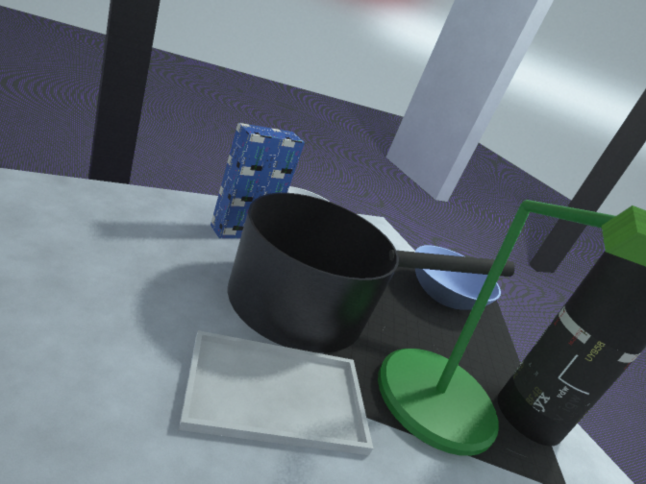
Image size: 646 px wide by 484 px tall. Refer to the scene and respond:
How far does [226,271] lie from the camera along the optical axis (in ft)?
2.097

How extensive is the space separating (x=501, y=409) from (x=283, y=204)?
393mm

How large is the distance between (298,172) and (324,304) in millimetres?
2399

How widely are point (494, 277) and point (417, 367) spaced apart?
150mm

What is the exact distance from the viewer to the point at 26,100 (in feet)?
7.796

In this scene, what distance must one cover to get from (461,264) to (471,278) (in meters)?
0.233

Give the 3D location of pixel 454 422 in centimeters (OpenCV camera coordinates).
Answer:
(14.5, 20.0, 51.3)

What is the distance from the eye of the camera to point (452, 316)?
74.9 cm

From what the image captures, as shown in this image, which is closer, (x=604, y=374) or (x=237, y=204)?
(x=604, y=374)

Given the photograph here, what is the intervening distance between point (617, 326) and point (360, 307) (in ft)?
0.887

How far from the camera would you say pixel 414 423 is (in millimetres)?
493

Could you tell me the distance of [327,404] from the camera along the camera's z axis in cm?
49.0

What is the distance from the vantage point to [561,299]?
101.93 inches

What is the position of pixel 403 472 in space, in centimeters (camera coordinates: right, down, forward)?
(7.9, 22.7, 45.4)

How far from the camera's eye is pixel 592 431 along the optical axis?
1645 mm

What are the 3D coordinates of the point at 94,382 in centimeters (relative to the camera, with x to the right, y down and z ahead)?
(-20.8, 12.8, 42.1)

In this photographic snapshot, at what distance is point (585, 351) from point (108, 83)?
150.5cm

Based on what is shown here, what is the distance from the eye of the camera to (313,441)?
0.437 m

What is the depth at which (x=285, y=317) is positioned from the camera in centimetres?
53.0
